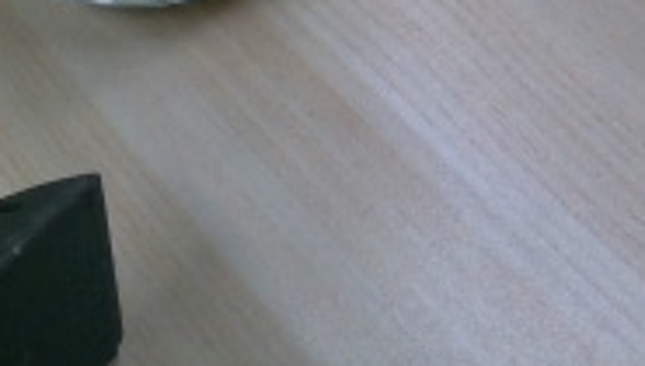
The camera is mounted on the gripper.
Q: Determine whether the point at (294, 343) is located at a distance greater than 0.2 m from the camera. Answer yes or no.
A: no
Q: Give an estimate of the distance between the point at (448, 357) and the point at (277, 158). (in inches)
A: 1.6
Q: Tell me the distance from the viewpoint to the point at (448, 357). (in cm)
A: 10.3
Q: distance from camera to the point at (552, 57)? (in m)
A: 0.122
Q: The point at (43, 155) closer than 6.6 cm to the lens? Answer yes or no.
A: no
